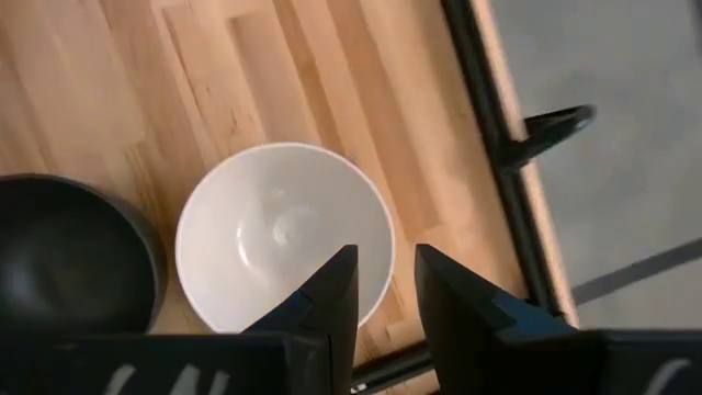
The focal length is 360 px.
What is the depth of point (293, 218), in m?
0.323
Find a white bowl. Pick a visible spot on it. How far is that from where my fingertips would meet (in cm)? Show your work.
Where the fingertips would meet: pixel (392, 258), depth ≈ 10.9 cm
White bowl: pixel (283, 237), depth ≈ 32.4 cm
Ahead = object depth - fingertip depth = 32.4 - 10.9 = 21.5 cm
Right of the fingertips ≈ -7.8 cm
Down from the fingertips ≈ 1.7 cm
Total distance = √(ahead² + right² + down²) = √(21.5² + (-7.8)² + 1.7²) = 22.9 cm
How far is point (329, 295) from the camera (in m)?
0.071
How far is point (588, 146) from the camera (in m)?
1.258
